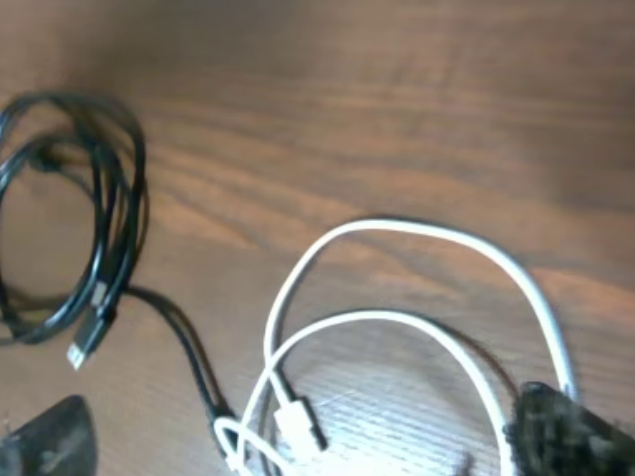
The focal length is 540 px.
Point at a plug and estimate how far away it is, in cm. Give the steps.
Position in the image: (297, 422)
Edge pixels: (287, 404), (313, 455)
Apparent size = √((313 − 287)² + (455 − 404)²) = 57 px
Actual size ≈ 2.6 cm
Distance = focal length × actual size ÷ apparent size = 540 × 2.6 ÷ 57 = 24.6 cm
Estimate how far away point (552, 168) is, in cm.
21.4
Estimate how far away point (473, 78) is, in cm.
23.2
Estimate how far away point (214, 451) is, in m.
0.274
